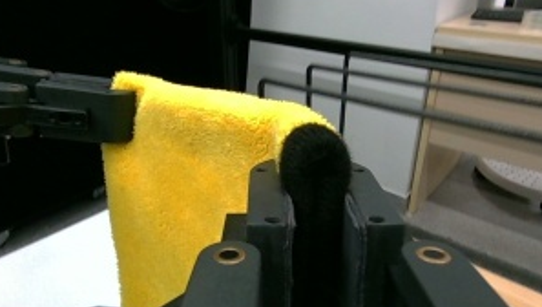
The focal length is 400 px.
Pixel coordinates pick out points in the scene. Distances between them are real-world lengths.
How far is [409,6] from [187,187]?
1363 mm

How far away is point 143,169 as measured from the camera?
0.180 meters

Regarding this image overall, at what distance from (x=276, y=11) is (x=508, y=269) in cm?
132.7

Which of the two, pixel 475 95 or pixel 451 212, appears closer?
pixel 475 95

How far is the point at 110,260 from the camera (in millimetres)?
489

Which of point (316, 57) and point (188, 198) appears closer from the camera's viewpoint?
point (188, 198)

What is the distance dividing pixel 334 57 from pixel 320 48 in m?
0.340

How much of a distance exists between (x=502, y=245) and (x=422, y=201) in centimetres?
34.7

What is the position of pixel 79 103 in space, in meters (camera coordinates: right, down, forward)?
(-0.081, -0.021, 0.169)

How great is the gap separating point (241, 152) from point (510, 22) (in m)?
1.477

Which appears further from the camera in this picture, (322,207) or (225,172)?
(225,172)

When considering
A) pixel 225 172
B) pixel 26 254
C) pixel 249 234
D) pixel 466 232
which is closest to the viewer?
pixel 249 234

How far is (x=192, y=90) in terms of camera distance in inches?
6.71

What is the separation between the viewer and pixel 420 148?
4.923 ft

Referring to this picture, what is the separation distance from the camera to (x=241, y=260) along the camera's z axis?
0.067 meters

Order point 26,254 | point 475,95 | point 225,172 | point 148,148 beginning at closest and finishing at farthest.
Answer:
point 225,172, point 148,148, point 26,254, point 475,95

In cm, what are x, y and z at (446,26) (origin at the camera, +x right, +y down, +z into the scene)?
(56.8, -41.1, 129.4)

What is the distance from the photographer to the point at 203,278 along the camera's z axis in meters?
0.062

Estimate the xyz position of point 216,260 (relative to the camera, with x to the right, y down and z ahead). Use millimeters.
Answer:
(-9, 18, 67)

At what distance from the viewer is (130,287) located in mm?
201

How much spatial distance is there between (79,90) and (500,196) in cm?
190.2

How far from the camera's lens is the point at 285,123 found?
99 mm

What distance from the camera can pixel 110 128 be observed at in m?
0.175
